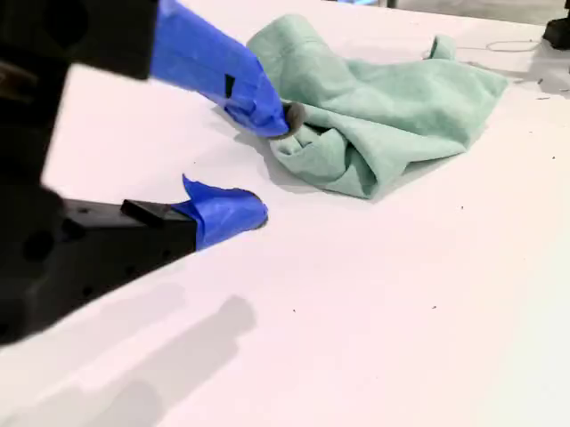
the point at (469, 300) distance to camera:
0.144 m
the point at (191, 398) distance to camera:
0.118 m
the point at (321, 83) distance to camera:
0.214 m
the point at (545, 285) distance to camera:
0.149 m
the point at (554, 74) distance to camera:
0.322 m
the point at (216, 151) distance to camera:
0.231 m
